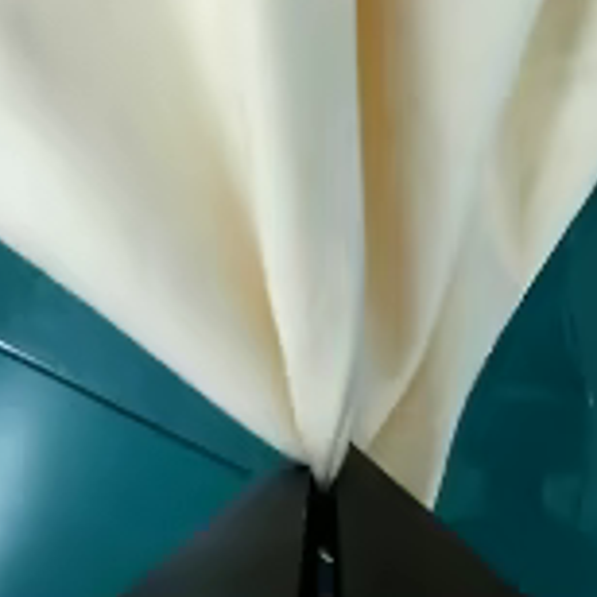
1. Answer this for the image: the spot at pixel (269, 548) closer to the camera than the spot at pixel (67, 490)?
yes
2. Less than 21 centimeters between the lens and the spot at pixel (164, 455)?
no
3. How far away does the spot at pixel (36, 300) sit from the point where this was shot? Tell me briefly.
About 35.4 centimeters.
